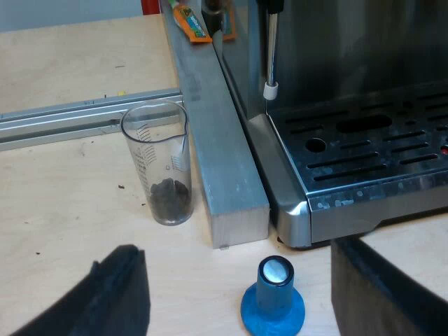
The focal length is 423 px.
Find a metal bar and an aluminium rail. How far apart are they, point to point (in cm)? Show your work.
Metal bar: at (217, 153), depth ≈ 39.3 cm
Aluminium rail: at (62, 119), depth ≈ 46.5 cm
Difference in the image plane ≈ 17.5 cm
Depth difference = 46.5 - 39.3 = 7.2 cm
Distance = √(difference in the image plane² + depth difference²) = √(17.5² + 7.2²) = 18.9 cm
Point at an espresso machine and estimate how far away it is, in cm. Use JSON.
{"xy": [351, 105], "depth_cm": 42.6}
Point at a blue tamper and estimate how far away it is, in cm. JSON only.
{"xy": [274, 300], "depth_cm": 29.5}
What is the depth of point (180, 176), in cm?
35.6
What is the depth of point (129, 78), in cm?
56.1
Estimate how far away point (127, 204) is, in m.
0.420
